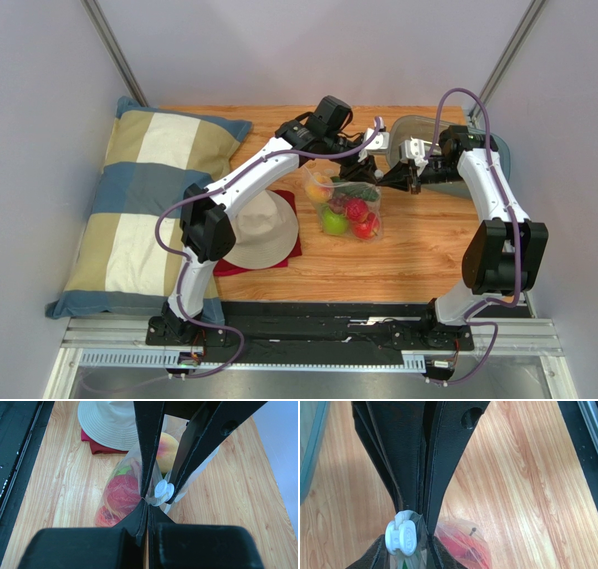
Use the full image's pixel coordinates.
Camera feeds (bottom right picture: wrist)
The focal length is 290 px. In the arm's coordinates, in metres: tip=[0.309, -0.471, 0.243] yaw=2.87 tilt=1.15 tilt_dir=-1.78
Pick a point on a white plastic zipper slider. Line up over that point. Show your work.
White plastic zipper slider: at (401, 537)
Spot straight below the gripper: (409, 545)
Gap right in the image ~ 0.000 m
Gap up in the image ~ -0.001 m
Image right, in the arm's axes = (cos(yaw), sin(yaw)) = (cos(2.87), sin(2.87)) = (-0.963, 0.268)
Image up, in the arm's axes = (-sin(yaw), cos(yaw)) = (-0.268, -0.963)
Move = gap right * image right + gap up * image up = 0.000 * (-0.963, 0.268) + (-0.001) * (-0.268, -0.963) = (0.000, 0.001) m
Goal = tip + move = (0.309, -0.471) + (0.000, 0.001) = (0.309, -0.470) m
Length of the move = sqrt(0.000**2 + 0.001**2) = 0.001 m
Lined up already (within 0.02 m)? 0.001 < 0.02, so yes
